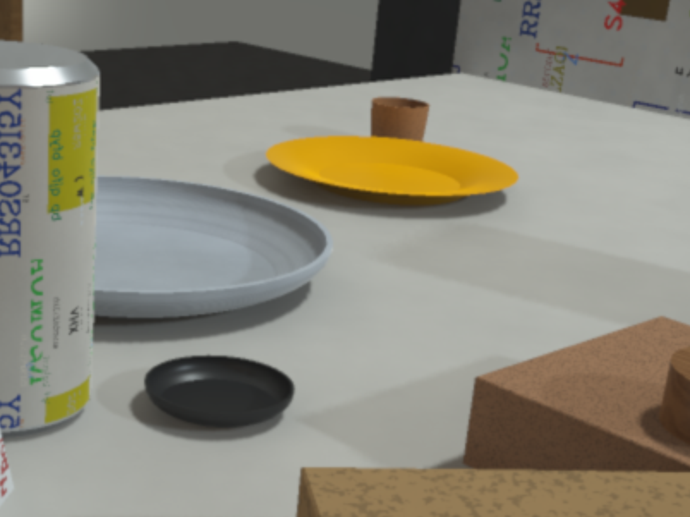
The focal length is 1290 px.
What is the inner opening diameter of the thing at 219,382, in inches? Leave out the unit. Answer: 2.0
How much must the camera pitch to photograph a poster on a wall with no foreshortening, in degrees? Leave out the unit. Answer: 17
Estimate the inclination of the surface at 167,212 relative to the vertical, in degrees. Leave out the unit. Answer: 62
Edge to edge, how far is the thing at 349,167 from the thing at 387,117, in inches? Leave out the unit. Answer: 0.5
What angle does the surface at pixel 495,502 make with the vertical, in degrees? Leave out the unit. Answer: 90
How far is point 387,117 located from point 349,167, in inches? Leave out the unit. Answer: 3.0
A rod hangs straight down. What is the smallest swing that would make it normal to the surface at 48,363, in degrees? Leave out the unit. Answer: 90
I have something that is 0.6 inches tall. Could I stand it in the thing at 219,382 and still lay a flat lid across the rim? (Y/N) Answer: N
